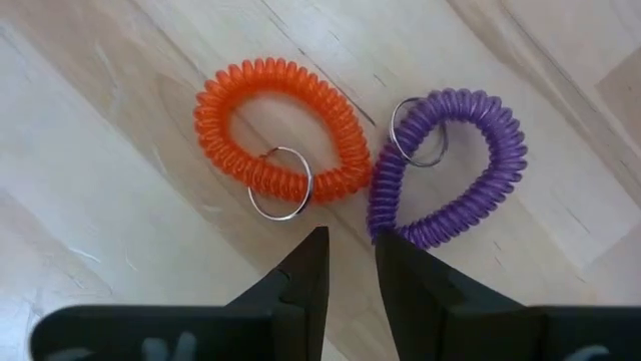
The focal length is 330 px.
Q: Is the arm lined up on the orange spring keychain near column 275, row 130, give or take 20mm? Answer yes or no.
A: no
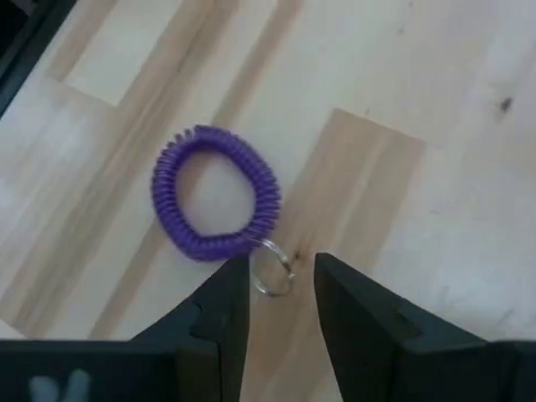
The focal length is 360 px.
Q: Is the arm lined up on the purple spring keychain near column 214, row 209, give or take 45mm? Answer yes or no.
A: yes
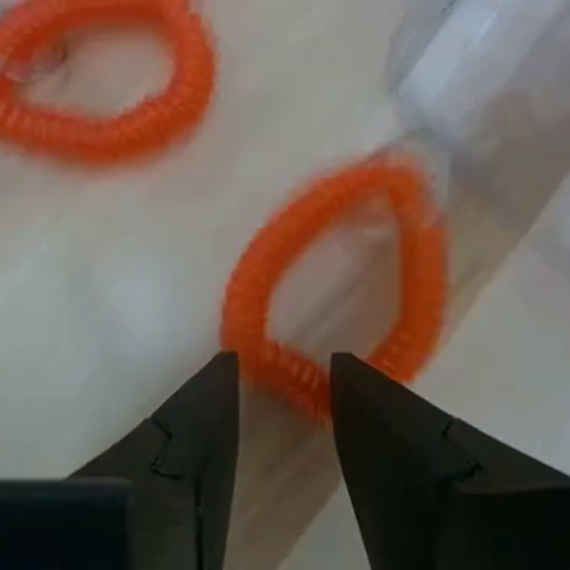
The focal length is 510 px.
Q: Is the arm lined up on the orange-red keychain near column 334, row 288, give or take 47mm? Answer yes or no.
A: yes
